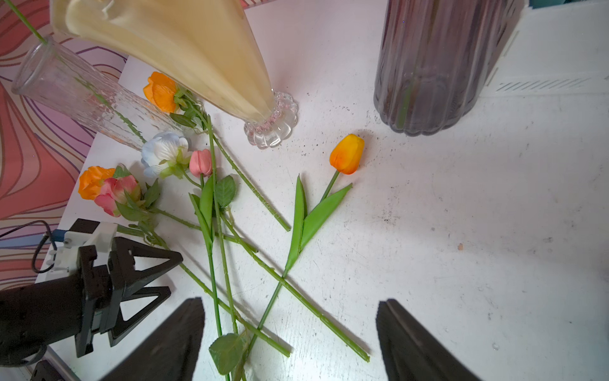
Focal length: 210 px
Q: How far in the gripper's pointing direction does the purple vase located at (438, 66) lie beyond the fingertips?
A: 13.5 centimetres
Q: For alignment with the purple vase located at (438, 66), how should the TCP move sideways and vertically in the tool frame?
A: right by 11.6 centimetres; up by 9.5 centimetres
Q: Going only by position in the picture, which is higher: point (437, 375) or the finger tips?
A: the finger tips
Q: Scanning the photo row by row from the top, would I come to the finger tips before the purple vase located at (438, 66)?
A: no
